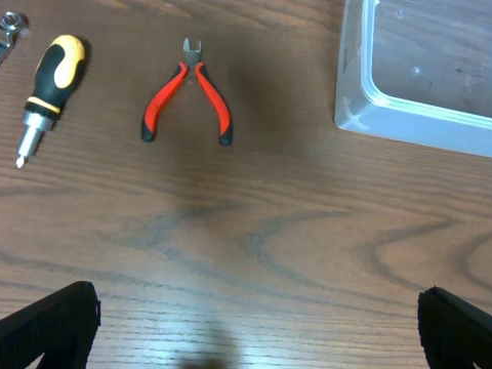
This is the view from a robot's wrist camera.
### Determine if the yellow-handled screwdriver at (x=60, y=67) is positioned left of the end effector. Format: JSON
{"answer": true}

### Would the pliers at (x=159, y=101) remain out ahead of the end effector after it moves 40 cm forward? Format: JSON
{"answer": false}

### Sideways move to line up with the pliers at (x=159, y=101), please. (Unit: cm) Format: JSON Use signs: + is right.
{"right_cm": -9.2}

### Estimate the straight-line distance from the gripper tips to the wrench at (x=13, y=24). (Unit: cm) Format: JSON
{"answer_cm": 34.7}

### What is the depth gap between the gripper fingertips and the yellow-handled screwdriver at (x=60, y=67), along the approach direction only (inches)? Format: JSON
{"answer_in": 8.7}

